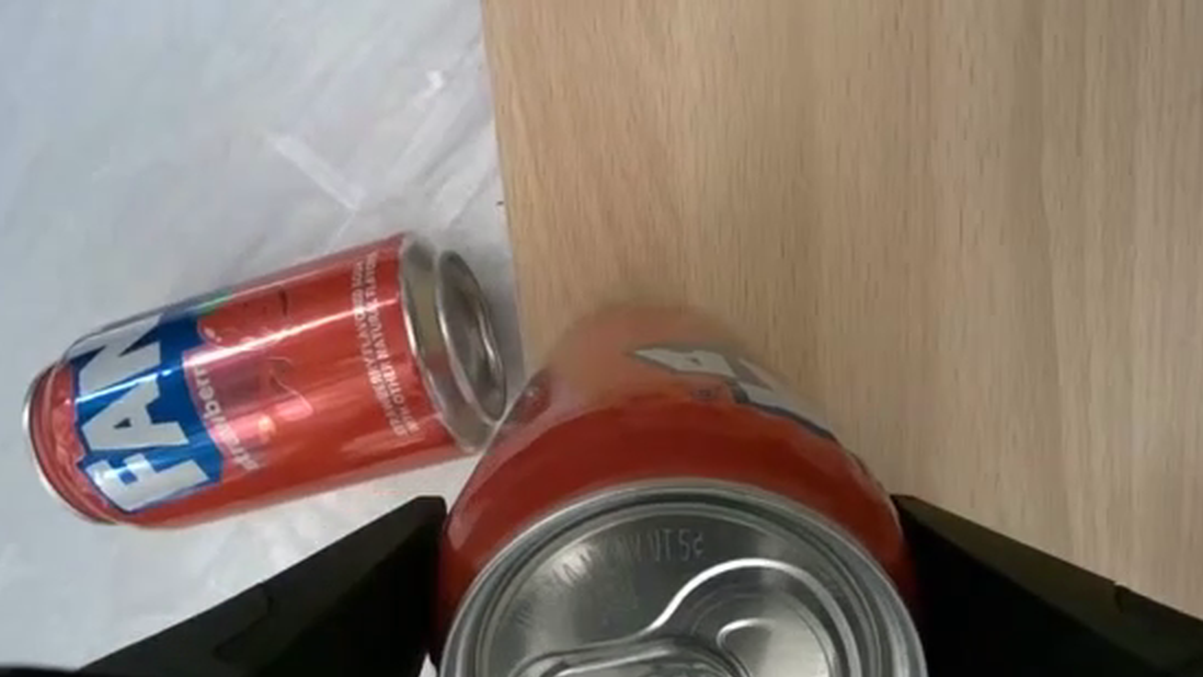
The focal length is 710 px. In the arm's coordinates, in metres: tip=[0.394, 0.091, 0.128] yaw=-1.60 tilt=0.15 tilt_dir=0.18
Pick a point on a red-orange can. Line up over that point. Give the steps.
Red-orange can: at (678, 638)
Going straight down, the gripper lands at: (654, 525)
Offset right in the image ~ 0.001 m
Offset up in the image ~ -0.001 m
Image right, in the arm's axes = (cos(yaw), sin(yaw)) = (cos(-1.60), sin(-1.60)) = (-0.029, -1.000)
Image up, in the arm's axes = (-sin(yaw), cos(yaw)) = (1.000, -0.029)
Move = offset right * image right + offset up * image up = 0.001 * (-0.029, -1.000) + (-0.001) * (1.000, -0.029) = (-0.001, -0.001) m
Target = tip + move = (0.394, 0.091) + (-0.001, -0.001) = (0.393, 0.090) m
Length of the move = sqrt((-0.001)**2 + (-0.001)**2) = 0.001 m
Lined up before the move (within 0.02 m)? 0.001 < 0.02, so yes
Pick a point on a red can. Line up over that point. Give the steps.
Red can: at (307, 382)
Going straight down, the gripper lands at: (654, 525)
Offset right in the image ~ -0.083 m
Offset up in the image ~ 0.011 m
Image right, in the arm's axes = (cos(yaw), sin(yaw)) = (cos(-1.60), sin(-1.60)) = (-0.029, -1.000)
Image up, in the arm's axes = (-sin(yaw), cos(yaw)) = (1.000, -0.029)
Move = offset right * image right + offset up * image up = -0.083 * (-0.029, -1.000) + 0.011 * (1.000, -0.029) = (0.013, 0.083) m
Target = tip + move = (0.394, 0.091) + (0.013, 0.083) = (0.407, 0.174) m
Length of the move = sqrt(0.013**2 + 0.083**2) = 0.084 m
Lined up before the move (within 0.02 m)? 0.084 >= 0.02, so no
